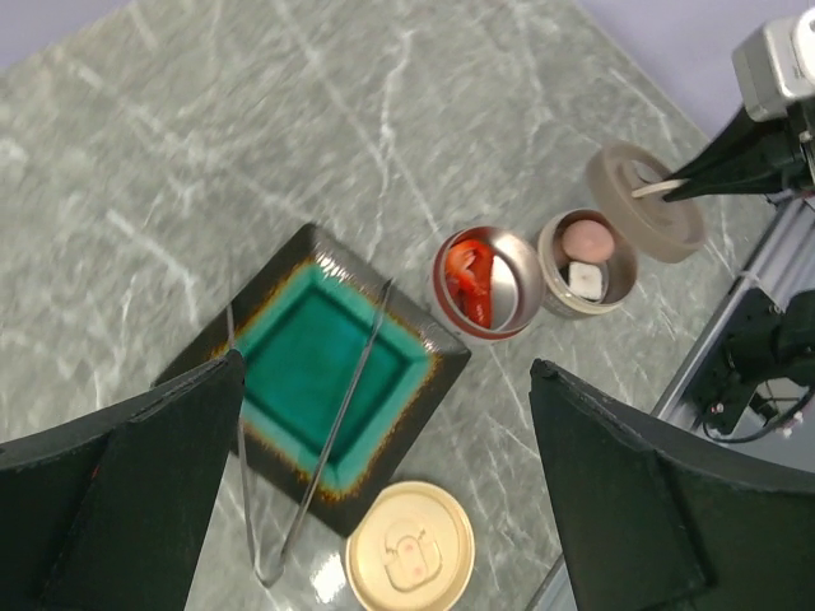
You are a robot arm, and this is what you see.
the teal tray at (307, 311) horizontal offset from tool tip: left 0.089m
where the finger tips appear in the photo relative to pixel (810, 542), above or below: above
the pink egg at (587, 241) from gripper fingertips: 0.445m
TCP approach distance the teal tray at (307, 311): 0.213m
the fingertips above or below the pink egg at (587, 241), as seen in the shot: below
